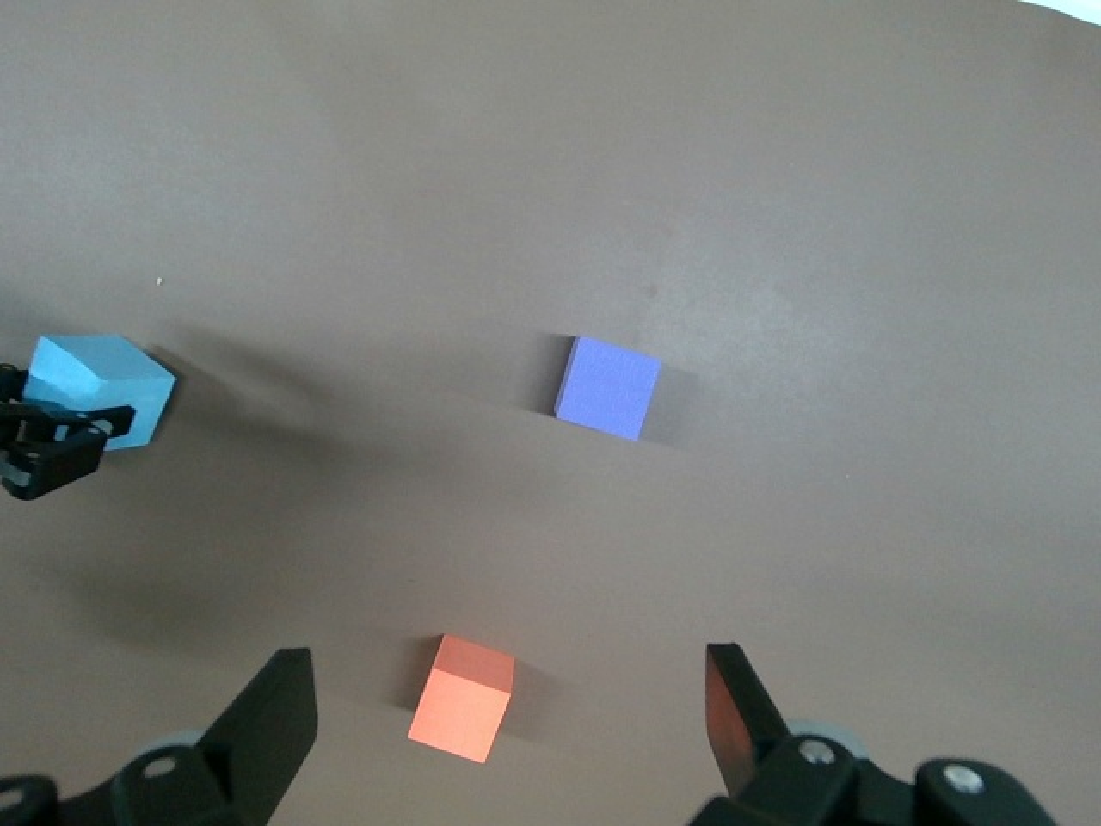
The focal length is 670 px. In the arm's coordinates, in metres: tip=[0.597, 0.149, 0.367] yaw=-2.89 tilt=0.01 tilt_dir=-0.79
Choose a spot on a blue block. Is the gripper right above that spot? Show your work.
Blue block: at (81, 374)
Where the gripper would land: (538, 440)
Gap right in the image ≈ -0.291 m
Gap up in the image ≈ 0.060 m
Image right, in the arm's axes = (cos(yaw), sin(yaw)) = (cos(-2.89), sin(-2.89)) = (-0.969, -0.249)
Image up, in the arm's axes = (-sin(yaw), cos(yaw)) = (0.249, -0.969)
Move = gap right * image right + gap up * image up = -0.291 * (-0.969, -0.249) + 0.060 * (0.249, -0.969) = (0.297, 0.014) m
Goal = tip + move = (0.597, 0.149) + (0.297, 0.014) = (0.894, 0.163) m
Distance to move = sqrt(0.297^2 + 0.014^2) = 0.297 m
Lined up (within 0.02 m)? 0.297 >= 0.02, so no
